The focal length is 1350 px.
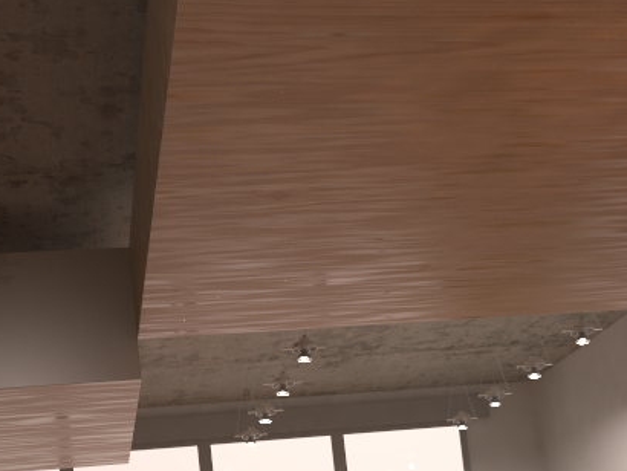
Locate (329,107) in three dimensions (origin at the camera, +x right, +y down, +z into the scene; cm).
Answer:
(4, -33, 367)

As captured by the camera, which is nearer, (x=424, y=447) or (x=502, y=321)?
(x=502, y=321)

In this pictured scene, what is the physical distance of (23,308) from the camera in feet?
18.7

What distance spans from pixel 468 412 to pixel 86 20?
21.7 feet

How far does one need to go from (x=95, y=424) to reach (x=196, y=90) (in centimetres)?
333

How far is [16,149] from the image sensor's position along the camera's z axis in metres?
5.28

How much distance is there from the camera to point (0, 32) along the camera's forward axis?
442 centimetres

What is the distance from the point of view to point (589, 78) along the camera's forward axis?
3.67 metres

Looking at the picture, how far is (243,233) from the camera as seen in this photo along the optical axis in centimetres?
456

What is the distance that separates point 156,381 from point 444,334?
201 cm

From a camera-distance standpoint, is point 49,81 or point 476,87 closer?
point 476,87

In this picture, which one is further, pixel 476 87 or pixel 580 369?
pixel 580 369

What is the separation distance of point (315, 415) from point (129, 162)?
5024 mm

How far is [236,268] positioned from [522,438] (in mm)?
6037

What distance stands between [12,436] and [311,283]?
7.01 feet

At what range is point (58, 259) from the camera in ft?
19.0

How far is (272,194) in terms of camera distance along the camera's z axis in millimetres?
4251

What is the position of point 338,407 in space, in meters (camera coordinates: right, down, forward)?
(0.19, 1.30, 10.27)

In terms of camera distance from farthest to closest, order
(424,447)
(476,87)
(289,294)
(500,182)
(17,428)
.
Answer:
(424,447) → (17,428) → (289,294) → (500,182) → (476,87)

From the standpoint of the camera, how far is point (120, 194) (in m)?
5.84

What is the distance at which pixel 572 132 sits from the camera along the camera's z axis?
4010 millimetres

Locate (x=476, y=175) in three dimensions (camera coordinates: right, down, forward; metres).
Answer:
(0.50, -0.18, 4.27)

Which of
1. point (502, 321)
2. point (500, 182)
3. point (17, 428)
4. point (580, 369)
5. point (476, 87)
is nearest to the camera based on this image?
point (476, 87)
